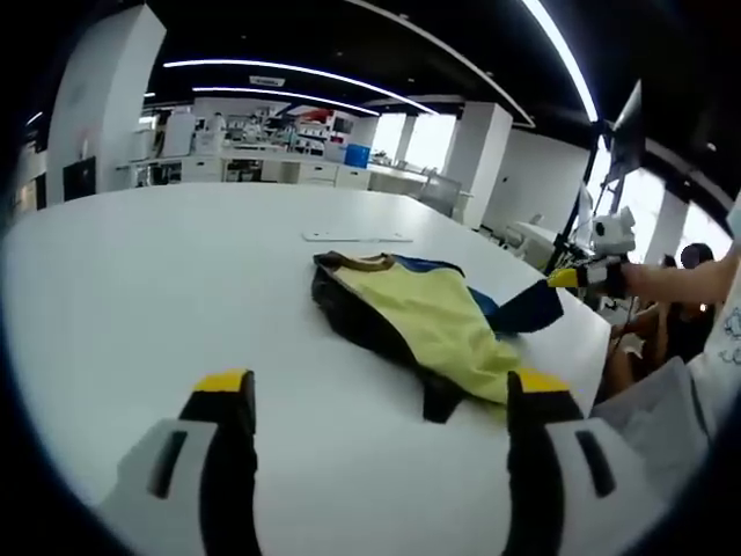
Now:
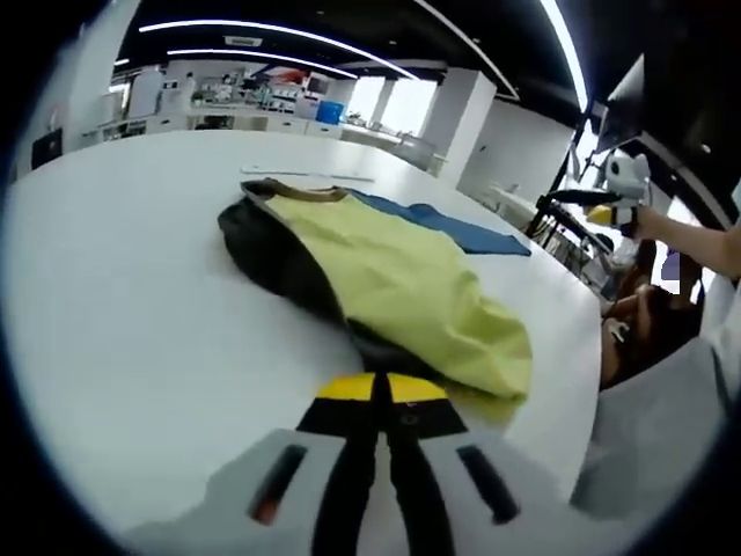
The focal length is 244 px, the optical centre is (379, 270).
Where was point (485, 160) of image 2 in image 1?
[508, 191]
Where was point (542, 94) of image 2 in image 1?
[556, 120]
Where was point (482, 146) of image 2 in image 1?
[504, 177]
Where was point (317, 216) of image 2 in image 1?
[377, 284]
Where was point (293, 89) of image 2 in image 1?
[318, 128]
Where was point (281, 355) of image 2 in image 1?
[375, 385]
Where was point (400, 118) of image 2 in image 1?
[423, 155]
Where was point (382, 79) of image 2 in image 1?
[403, 115]
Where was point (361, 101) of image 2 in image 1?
[385, 138]
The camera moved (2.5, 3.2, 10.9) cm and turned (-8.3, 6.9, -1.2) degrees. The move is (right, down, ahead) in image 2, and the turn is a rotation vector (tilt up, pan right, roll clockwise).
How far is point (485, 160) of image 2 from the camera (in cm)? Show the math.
Same point in image 1: (508, 191)
Lens distortion: too large to triangulate
Depth ≈ 438.5 cm
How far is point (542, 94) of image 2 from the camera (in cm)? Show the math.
Same point in image 1: (556, 120)
Lens distortion: too large to triangulate
Depth ≈ 275.1 cm
